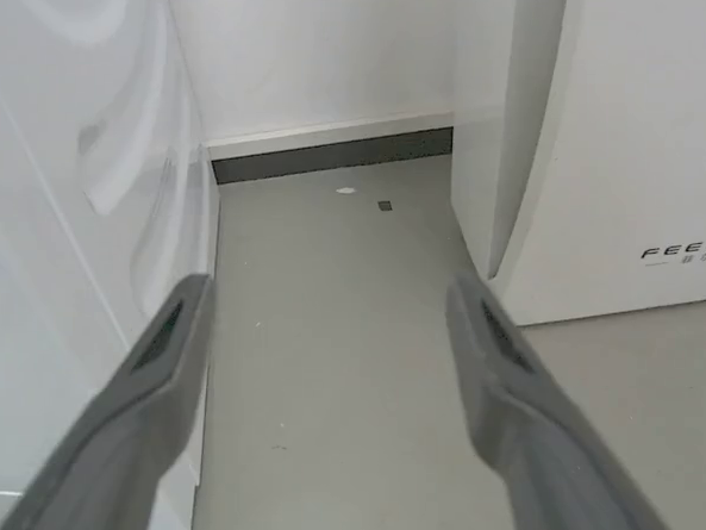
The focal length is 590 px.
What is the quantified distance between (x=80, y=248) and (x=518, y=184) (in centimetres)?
35.4

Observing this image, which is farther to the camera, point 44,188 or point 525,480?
point 44,188

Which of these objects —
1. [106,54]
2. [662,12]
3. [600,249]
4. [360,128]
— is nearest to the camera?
[662,12]

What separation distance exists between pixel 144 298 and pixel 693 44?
406mm

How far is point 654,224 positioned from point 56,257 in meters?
0.455

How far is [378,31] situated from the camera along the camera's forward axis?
2.347 feet

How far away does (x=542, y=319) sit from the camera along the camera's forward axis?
1.939 ft

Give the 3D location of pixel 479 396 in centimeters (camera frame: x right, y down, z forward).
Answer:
(1.9, 2.0, 9.1)

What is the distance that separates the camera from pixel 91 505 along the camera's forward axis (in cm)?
6.5

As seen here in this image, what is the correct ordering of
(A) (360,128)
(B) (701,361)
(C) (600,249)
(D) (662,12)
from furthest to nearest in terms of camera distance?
(A) (360,128) → (B) (701,361) → (C) (600,249) → (D) (662,12)

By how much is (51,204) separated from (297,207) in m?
0.512

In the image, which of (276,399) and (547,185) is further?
(276,399)

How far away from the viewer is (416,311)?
63.6 centimetres

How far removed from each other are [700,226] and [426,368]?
27.0 cm

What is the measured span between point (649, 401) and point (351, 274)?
1.066ft

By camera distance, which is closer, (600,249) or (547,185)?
(547,185)

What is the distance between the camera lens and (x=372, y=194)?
31.09 inches

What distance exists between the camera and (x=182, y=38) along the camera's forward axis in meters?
0.704

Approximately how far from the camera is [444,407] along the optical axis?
0.549 m

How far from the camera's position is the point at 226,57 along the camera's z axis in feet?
2.381

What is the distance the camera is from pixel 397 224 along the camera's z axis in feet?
2.430

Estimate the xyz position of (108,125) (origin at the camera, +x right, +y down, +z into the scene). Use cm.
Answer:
(-16.5, -9.4, 38.6)

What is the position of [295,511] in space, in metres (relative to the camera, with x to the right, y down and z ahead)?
(-0.048, 0.206, 0.487)
